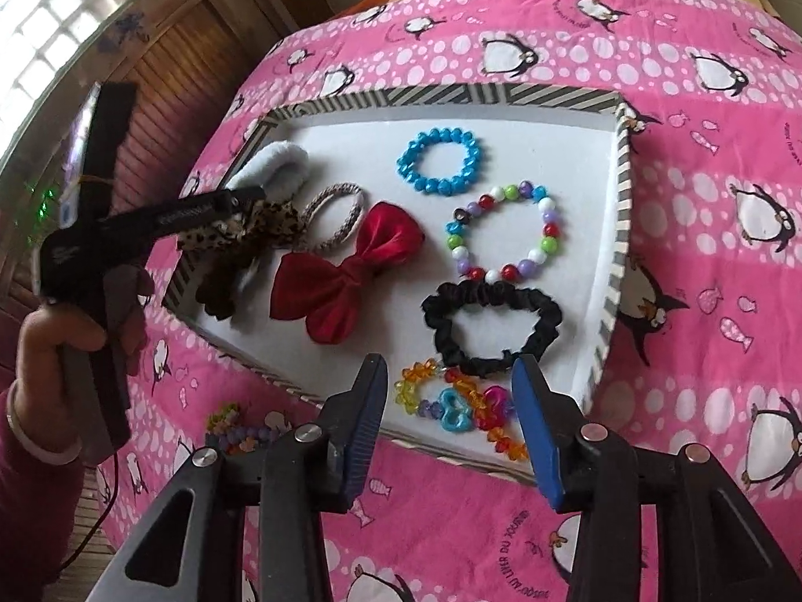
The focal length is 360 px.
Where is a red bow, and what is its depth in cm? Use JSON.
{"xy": [316, 290], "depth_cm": 20.9}
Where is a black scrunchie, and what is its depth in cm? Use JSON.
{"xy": [451, 298], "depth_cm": 19.5}
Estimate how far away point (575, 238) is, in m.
0.20
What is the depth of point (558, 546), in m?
0.13
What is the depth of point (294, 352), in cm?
22.3
